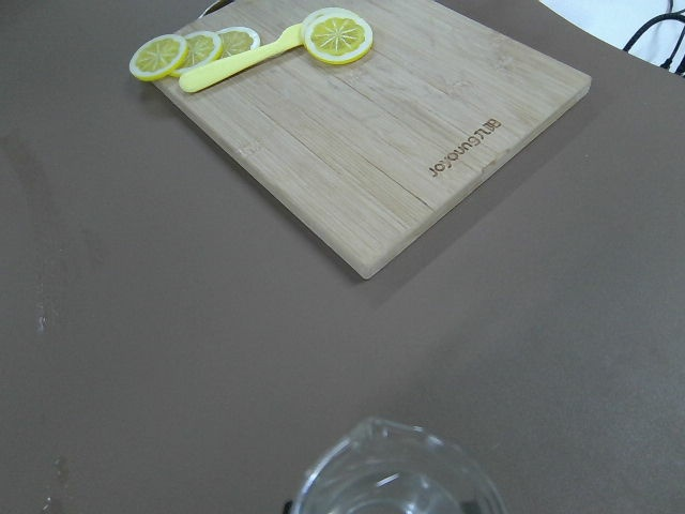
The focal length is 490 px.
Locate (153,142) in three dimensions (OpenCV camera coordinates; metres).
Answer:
(-0.165, -0.097, 0.429)

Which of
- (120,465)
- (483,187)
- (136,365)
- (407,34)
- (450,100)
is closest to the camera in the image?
(120,465)

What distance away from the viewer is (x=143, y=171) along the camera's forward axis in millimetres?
411

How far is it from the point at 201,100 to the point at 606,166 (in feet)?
1.07

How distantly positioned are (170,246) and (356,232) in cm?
14.2

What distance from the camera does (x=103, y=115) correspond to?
0.46 m

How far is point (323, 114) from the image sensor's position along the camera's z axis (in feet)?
1.30

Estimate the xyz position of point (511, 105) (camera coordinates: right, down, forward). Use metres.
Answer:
(0.126, -0.113, 0.374)

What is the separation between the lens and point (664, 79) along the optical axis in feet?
1.28

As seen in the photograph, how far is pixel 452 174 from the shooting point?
34.7cm

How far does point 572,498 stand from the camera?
251mm

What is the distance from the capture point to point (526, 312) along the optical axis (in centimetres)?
30.6

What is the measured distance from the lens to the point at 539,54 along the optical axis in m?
0.40

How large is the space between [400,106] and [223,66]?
0.528 ft

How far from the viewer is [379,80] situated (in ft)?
1.33

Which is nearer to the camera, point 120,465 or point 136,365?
point 120,465

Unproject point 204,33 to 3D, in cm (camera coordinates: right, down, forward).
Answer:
(-12.9, -20.6, 45.9)

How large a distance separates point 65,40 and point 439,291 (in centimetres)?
49.2

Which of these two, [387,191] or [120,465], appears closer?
[120,465]

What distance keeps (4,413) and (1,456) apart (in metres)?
0.03

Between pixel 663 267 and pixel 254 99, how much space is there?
32.6 centimetres

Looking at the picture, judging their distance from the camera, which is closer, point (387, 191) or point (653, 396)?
point (653, 396)

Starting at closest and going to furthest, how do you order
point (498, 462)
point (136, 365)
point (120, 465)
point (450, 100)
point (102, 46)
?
1. point (498, 462)
2. point (120, 465)
3. point (136, 365)
4. point (450, 100)
5. point (102, 46)
